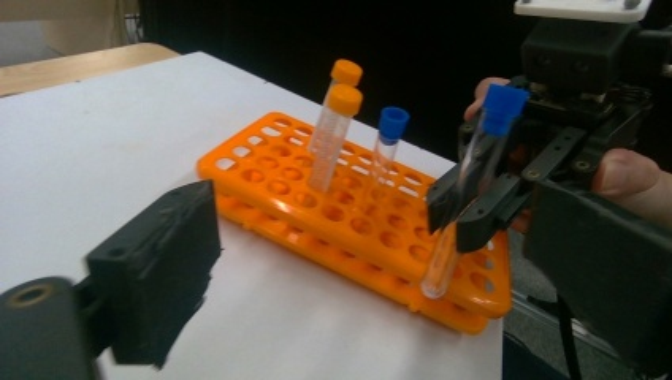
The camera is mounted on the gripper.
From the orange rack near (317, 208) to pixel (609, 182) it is 16.8 cm.
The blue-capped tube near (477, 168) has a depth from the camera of 15.7 cm.
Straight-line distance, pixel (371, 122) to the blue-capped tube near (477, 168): 98.6 cm.
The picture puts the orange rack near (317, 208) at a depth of 25.0 cm.
